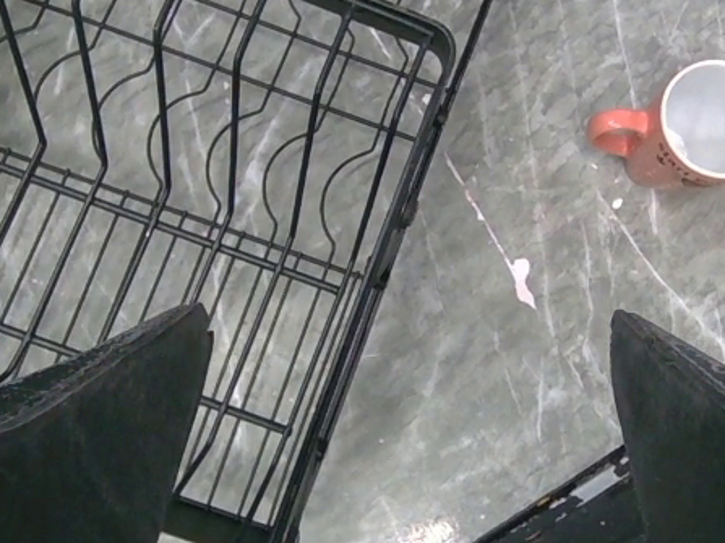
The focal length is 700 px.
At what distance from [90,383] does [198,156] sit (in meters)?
0.357

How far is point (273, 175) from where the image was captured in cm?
44.4

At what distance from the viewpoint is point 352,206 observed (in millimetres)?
443

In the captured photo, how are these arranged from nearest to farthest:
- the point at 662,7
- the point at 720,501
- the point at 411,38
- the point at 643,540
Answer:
the point at 720,501 < the point at 411,38 < the point at 643,540 < the point at 662,7

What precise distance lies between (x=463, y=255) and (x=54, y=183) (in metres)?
0.249

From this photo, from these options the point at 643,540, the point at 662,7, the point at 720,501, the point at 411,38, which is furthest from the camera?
the point at 662,7

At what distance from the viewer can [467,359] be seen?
1.430ft

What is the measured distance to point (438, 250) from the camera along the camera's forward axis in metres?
0.442

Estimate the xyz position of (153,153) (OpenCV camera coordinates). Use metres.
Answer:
(-0.128, -0.073, 0.444)

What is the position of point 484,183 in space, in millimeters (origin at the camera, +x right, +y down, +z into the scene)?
(79, -57, 446)

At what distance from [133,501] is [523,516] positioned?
0.356 metres

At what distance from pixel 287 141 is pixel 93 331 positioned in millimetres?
162

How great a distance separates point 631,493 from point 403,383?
0.526 ft

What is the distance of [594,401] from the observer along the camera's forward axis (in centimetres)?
43.5

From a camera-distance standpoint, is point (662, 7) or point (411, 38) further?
point (662, 7)

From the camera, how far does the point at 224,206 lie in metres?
0.442

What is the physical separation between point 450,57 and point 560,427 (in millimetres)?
300

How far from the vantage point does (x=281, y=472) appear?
42.7cm

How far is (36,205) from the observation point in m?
0.440

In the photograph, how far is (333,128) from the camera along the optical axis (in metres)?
0.448

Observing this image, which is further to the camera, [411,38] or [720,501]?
[411,38]

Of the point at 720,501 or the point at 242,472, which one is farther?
the point at 242,472

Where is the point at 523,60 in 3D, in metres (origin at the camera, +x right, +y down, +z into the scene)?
(0.108, -0.141, 0.455)
